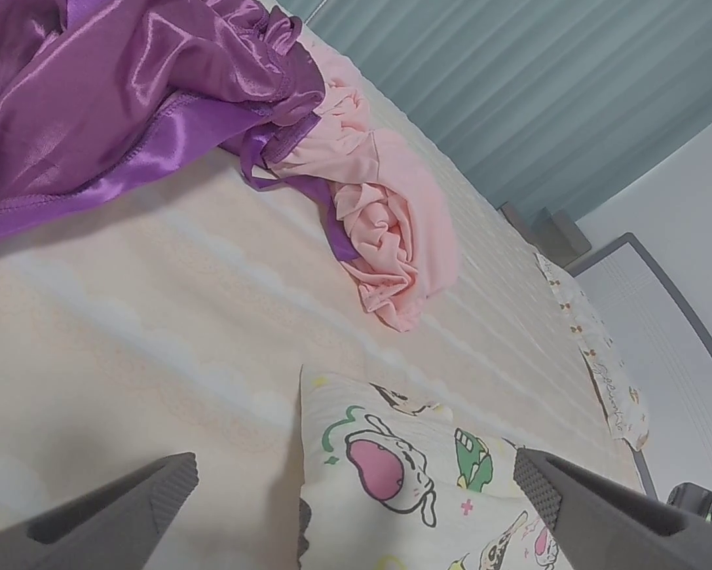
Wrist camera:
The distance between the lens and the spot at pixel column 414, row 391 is 24.9 cm.
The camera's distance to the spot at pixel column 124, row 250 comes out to 14.4 cm.
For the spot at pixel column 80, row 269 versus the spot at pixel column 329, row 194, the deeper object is the spot at pixel column 329, row 194.
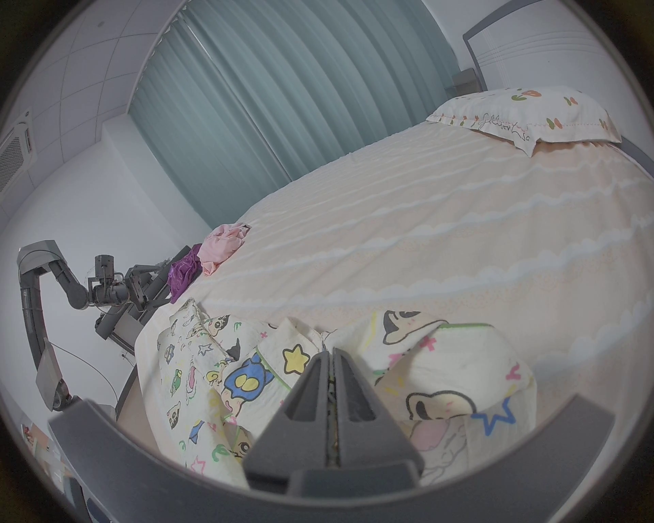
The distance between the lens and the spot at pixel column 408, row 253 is 17.3 cm.
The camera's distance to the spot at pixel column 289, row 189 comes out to 105.2 cm.
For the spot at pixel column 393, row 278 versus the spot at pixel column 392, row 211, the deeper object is the spot at pixel column 392, row 211.
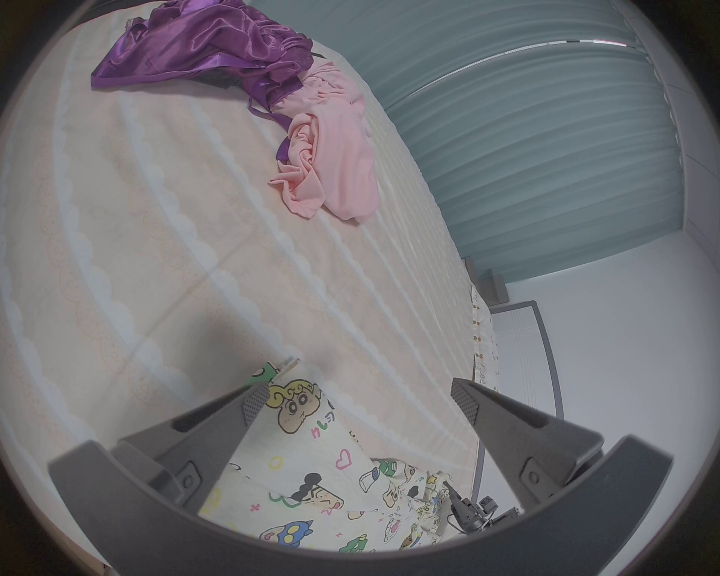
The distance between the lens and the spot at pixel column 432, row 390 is 38.5 cm.
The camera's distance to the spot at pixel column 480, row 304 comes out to 103.0 cm.
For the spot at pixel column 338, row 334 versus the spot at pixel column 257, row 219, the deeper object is the spot at pixel column 338, row 334.
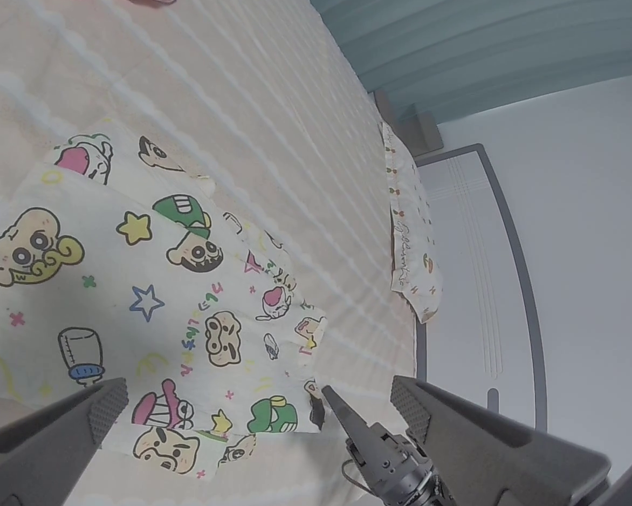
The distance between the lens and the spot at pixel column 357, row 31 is 120.5 cm.
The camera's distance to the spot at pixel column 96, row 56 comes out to 16.2 cm.
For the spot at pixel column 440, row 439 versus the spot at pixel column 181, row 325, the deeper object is the spot at pixel column 181, row 325.
